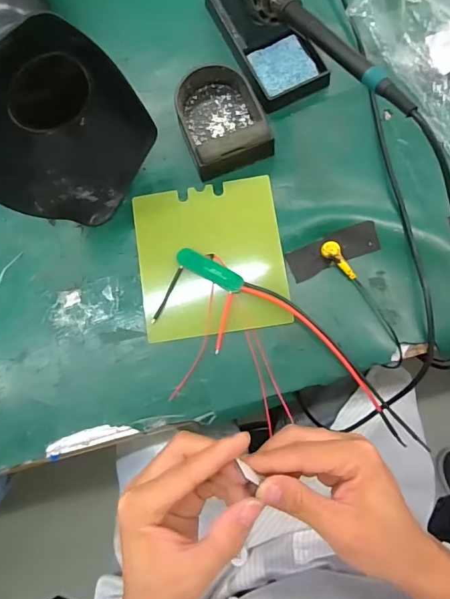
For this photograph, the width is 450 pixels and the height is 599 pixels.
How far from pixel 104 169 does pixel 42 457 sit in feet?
0.87

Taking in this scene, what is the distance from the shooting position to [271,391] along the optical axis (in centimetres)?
37.7

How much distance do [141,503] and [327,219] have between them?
274mm

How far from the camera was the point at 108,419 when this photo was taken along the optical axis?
381mm

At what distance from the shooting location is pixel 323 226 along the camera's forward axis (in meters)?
0.39

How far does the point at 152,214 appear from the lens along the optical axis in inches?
15.73

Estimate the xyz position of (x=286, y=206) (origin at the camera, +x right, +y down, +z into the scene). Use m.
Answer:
(0.058, -0.089, 0.394)

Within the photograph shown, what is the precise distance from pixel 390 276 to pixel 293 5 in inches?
9.80

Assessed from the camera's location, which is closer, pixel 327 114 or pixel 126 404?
pixel 126 404

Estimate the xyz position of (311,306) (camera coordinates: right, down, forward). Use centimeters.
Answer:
(7.8, 0.6, 38.4)

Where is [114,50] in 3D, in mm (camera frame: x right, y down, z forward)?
(-118, -266, 433)

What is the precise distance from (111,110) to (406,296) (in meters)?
0.31

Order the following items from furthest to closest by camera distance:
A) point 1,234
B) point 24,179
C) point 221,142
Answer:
point 1,234, point 221,142, point 24,179

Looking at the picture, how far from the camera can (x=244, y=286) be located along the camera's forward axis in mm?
383

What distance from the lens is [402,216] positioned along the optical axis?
0.38 m

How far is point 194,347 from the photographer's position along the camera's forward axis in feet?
1.25

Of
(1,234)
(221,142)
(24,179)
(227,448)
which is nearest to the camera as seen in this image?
(227,448)

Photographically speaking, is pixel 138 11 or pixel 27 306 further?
pixel 138 11

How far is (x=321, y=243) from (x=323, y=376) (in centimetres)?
12.0

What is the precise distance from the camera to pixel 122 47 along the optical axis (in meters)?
0.44

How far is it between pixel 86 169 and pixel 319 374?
28.0cm

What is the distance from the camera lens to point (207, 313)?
383 millimetres
